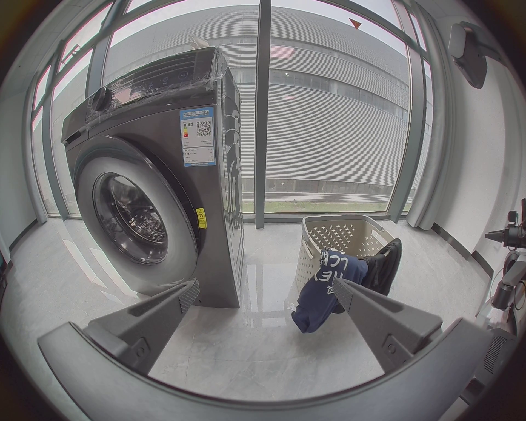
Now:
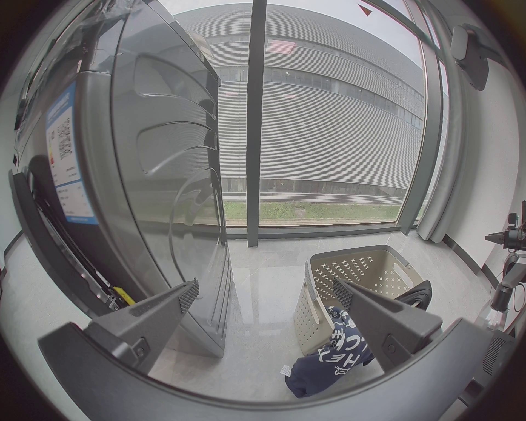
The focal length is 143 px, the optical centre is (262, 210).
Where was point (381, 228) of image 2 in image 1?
[371, 216]
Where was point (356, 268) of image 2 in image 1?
[341, 234]
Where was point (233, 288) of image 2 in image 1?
[245, 258]
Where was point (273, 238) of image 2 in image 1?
[276, 222]
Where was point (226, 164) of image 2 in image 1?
hidden
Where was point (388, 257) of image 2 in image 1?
[367, 225]
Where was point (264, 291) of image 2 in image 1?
[270, 260]
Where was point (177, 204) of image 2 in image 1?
[230, 171]
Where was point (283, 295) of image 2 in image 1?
[286, 263]
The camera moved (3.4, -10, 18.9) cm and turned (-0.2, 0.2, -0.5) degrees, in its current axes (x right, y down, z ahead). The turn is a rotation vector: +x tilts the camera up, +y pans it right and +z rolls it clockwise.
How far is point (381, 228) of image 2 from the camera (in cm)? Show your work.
Match in image 1: (371, 216)
Lens distortion: too large to triangulate
Estimated depth ≈ 106.7 cm
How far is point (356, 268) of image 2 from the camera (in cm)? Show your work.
Match in image 1: (341, 234)
Lens distortion: too large to triangulate
Estimated depth ≈ 46.4 cm
